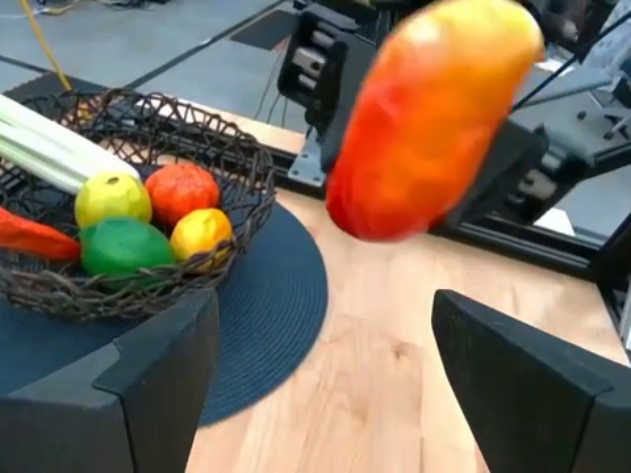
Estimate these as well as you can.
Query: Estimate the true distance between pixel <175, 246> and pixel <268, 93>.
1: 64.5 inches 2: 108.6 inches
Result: 2
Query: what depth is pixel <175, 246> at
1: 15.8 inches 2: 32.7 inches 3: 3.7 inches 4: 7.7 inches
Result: 1
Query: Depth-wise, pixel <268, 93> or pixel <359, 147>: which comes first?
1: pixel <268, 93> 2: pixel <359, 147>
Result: 2
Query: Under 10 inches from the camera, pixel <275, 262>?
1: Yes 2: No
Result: 2
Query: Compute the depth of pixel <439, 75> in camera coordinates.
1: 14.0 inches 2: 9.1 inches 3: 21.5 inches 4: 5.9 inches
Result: 4
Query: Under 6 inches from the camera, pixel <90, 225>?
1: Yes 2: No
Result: 2
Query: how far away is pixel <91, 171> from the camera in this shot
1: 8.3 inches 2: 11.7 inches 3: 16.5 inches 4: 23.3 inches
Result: 3
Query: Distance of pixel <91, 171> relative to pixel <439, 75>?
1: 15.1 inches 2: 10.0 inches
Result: 1
